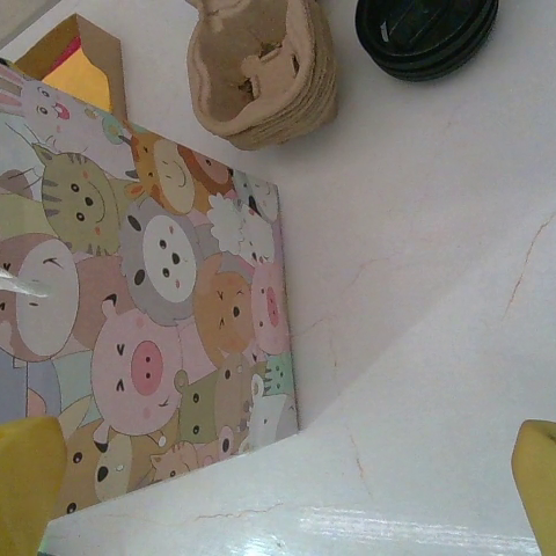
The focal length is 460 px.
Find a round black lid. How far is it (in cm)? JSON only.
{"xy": [425, 35], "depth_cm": 31.1}
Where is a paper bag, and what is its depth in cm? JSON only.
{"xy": [146, 290], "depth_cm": 22.4}
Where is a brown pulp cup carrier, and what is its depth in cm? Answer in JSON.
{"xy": [262, 70], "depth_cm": 36.3}
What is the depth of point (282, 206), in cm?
39.0
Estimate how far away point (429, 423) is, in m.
0.309
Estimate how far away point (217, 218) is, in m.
0.295
